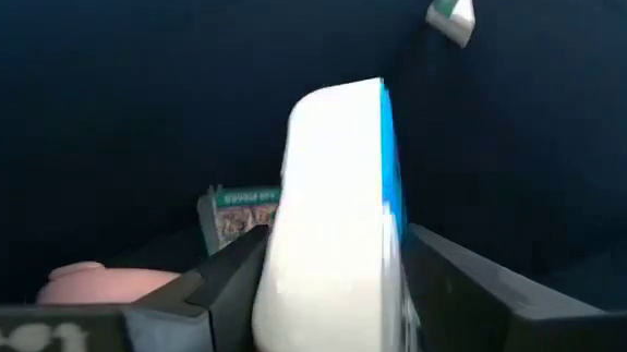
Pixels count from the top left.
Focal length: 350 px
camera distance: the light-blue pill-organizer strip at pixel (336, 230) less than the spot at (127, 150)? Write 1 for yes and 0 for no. 1
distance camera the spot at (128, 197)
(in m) About 0.218 m.
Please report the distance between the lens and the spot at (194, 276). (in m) 0.071 m.
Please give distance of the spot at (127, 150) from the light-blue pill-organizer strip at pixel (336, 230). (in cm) Just about 15.7 cm.
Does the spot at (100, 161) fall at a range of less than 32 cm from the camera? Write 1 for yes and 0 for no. 1
